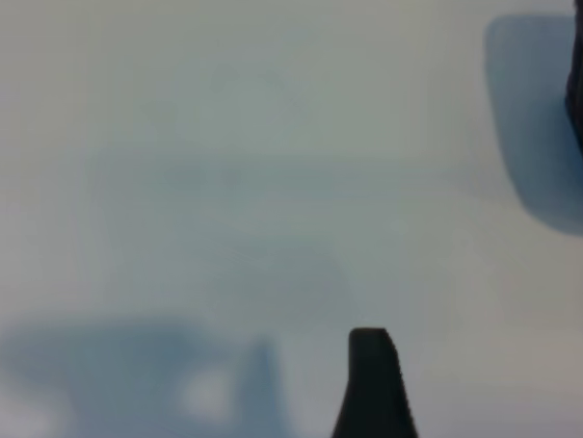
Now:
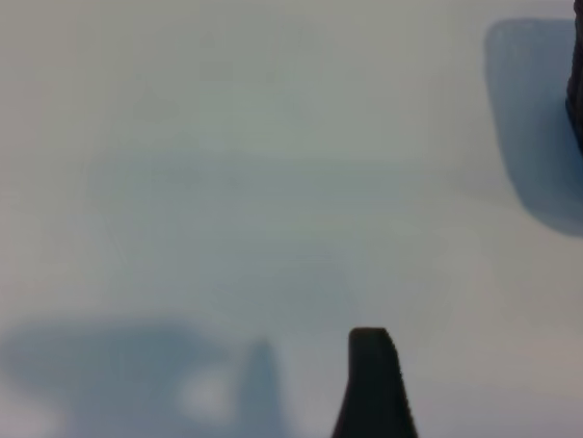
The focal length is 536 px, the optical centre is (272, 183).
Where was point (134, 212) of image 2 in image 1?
[134, 198]
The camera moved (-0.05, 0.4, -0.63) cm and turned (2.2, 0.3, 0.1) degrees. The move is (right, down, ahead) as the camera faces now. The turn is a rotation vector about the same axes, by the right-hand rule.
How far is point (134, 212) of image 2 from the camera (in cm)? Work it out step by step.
Same point in image 1: (134, 198)
Lens distortion: small
With the camera's turn undone = (134, 198) rotated by (-2.2, -0.3, -0.1) degrees = (131, 219)
Disparity in y = 219 - 212 = 7 px, too small to triangulate
Estimated depth: about 33.4 cm
